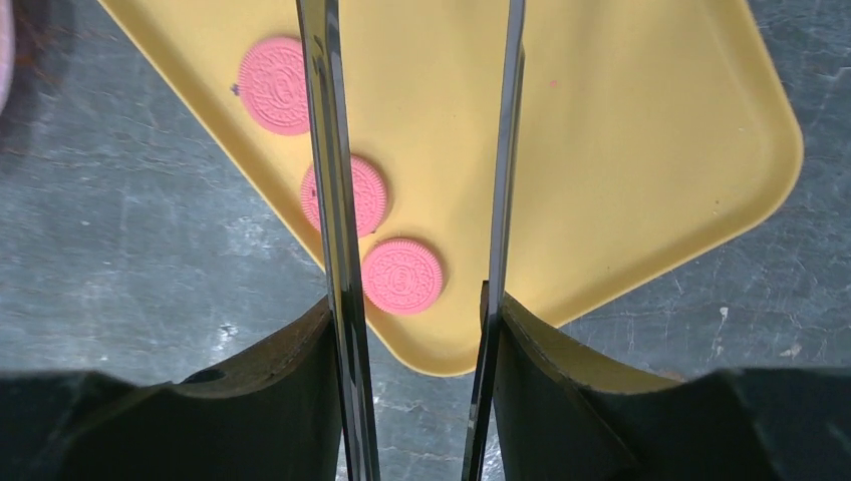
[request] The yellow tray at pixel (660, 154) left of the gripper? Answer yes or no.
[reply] no
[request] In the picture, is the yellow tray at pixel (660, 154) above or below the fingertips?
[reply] above
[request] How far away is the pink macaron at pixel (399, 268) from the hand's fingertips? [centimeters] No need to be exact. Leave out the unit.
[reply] 8
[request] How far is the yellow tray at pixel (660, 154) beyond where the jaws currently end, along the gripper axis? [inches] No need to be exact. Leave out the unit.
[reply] 3
